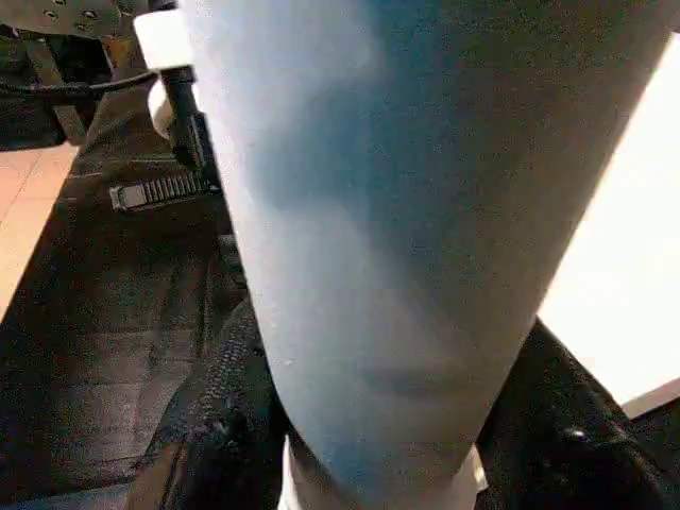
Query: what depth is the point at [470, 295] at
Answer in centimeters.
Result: roughly 5.2cm
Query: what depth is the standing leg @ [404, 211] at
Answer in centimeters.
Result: roughly 4.5cm
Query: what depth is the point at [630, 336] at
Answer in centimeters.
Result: roughly 17.6cm
